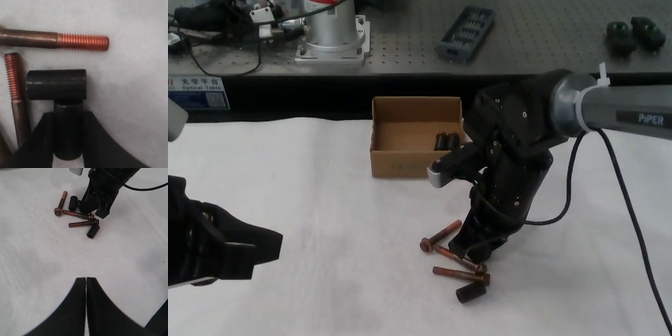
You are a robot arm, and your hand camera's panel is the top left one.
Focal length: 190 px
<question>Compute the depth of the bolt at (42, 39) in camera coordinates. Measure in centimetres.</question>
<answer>10.5 cm</answer>
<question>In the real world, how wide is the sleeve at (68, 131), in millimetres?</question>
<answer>15 mm</answer>
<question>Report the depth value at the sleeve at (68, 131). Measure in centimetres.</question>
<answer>10.1 cm</answer>
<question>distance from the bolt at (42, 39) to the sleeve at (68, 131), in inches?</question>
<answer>2.1 in</answer>
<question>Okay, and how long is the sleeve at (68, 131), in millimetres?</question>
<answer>35 mm</answer>
